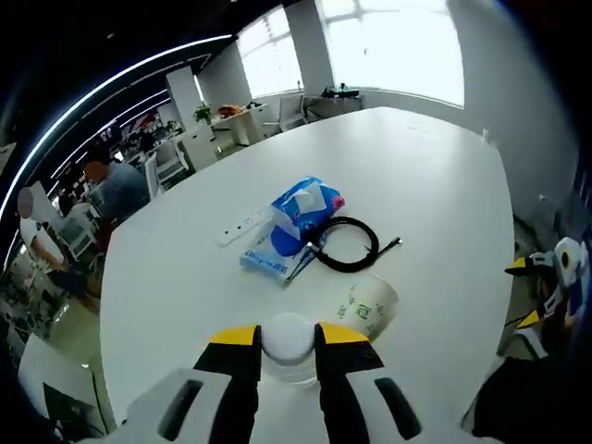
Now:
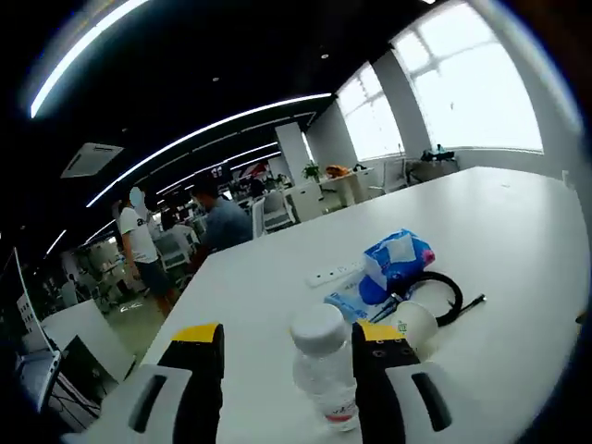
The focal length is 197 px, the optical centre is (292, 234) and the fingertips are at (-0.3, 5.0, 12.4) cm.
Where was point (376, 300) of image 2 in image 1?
[292, 250]
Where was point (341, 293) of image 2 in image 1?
[256, 250]
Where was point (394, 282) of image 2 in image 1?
[307, 232]
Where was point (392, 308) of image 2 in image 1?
[310, 257]
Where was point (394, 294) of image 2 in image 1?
[309, 244]
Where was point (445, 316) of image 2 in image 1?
[362, 261]
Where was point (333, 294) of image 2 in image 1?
[247, 252]
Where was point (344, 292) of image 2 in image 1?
[258, 248]
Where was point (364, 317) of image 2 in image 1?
[285, 272]
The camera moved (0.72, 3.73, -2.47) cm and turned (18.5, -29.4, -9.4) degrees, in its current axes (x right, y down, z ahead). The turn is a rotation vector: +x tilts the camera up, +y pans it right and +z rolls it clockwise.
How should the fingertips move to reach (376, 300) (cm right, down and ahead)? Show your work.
Match in image 1: (292, 250)
Lens distortion: too large to triangulate
Depth: about 32.1 cm
Right of the camera: about 15.3 cm
Down from the camera: about 11.9 cm
Offset = (right, down, depth) - fingertips = (15.3, 11.9, 32.1) - (-0.3, 5.0, 12.4) = (15.6, 6.9, 19.7) cm
Between the fingers? no
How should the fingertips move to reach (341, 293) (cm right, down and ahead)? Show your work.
Match in image 1: (256, 250)
Lens distortion: too large to triangulate
Depth: about 36.3 cm
Right of the camera: about 9.5 cm
Down from the camera: about 11.4 cm
Offset = (right, down, depth) - fingertips = (9.5, 11.4, 36.3) - (-0.3, 5.0, 12.4) = (9.8, 6.4, 23.9) cm
Between the fingers? no
